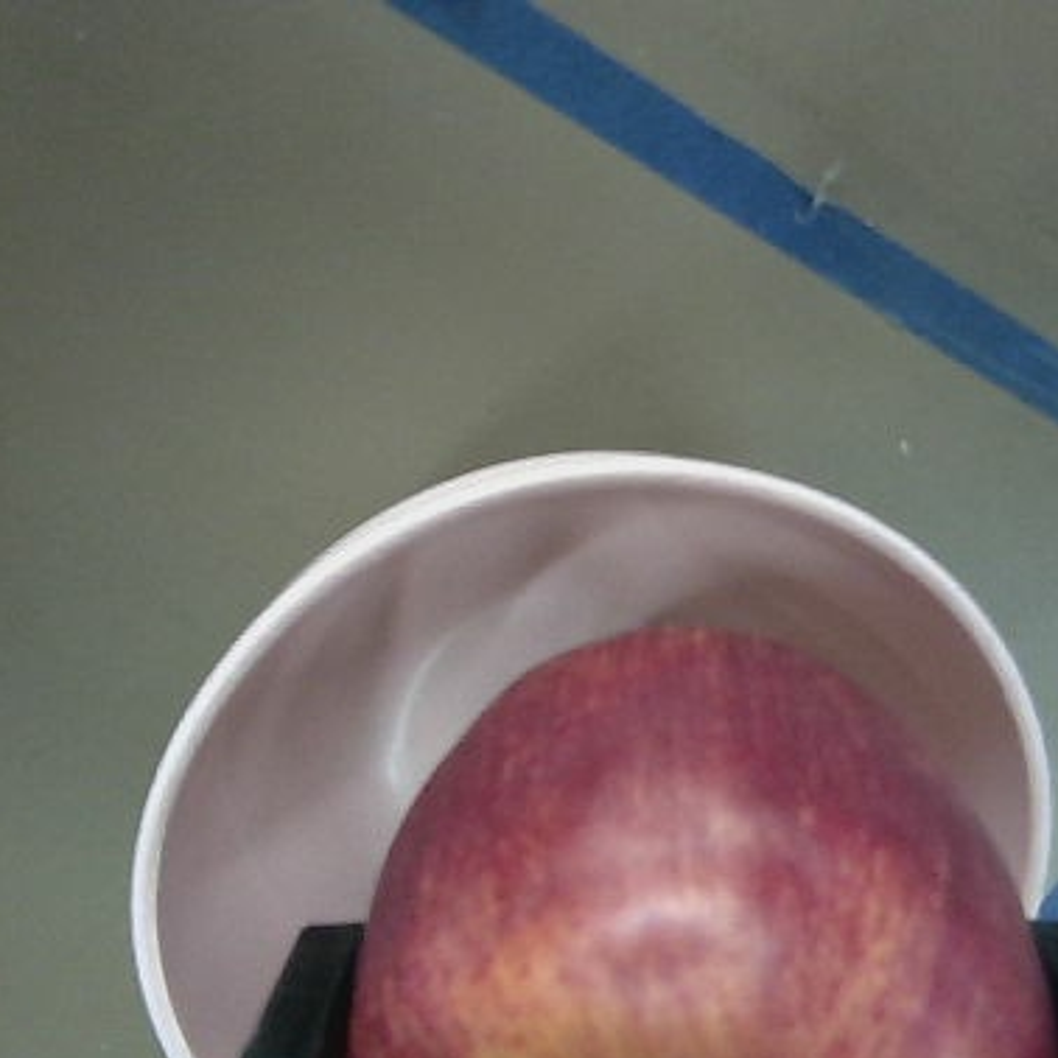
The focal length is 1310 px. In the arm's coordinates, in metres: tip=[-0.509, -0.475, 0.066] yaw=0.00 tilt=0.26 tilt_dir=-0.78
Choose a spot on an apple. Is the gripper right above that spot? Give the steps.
Apple: at (703, 1042)
Going straight down, the gripper lands at: (687, 984)
Gap right in the image ≈ -0.010 m
Gap up in the image ≈ 0.028 m (measured parallel to the ground, though from here the point appears below the landing spot)
Image right, in the arm's axes = (cos(yaw), sin(yaw)) = (cos(0.00), sin(0.00)) = (1.000, 0.000)
Image up, in the arm's axes = (-sin(yaw), cos(yaw)) = (0.000, 1.000)
Move = gap right × image right + gap up × image up = -0.010 × (1.000, 0.000) + 0.028 × (0.000, 1.000) = (-0.010, 0.028) m
Goal = tip + move = (-0.509, -0.475) + (-0.010, 0.028) = (-0.519, -0.447) m
Length of the move = √((-0.010)² + 0.028²) = 0.030 m
Lined up (within 0.02 m)? 0.030 ≥ 0.02, so no
